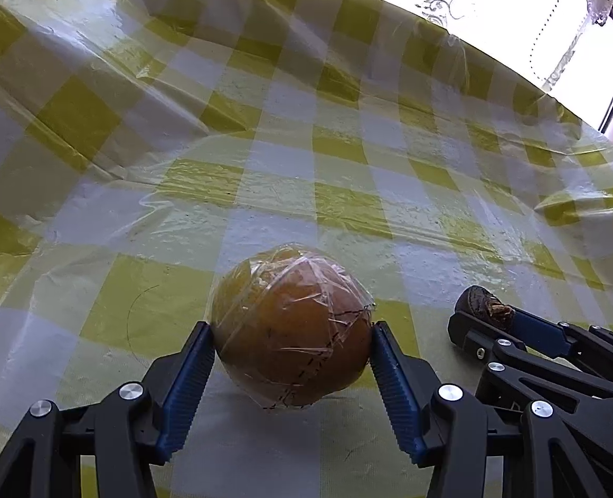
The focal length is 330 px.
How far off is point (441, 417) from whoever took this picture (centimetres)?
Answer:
6.9 cm
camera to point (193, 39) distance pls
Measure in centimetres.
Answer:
31.7 cm
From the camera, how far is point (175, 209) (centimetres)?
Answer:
19.6 cm
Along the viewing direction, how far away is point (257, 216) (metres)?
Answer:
0.211 m
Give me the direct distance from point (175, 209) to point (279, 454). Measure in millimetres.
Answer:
155 mm
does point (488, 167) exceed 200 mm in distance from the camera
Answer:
yes
